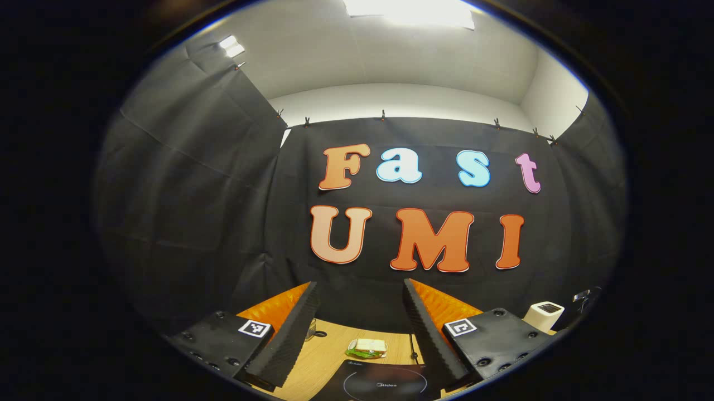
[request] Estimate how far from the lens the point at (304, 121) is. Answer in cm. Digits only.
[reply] 117.0
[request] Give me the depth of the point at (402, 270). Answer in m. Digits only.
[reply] 0.701
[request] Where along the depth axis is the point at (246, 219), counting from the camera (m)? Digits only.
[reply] 0.746
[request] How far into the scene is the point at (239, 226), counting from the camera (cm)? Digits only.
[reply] 68.9
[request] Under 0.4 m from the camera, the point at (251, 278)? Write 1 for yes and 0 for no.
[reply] 0
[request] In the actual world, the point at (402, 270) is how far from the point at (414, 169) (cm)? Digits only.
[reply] 53.0
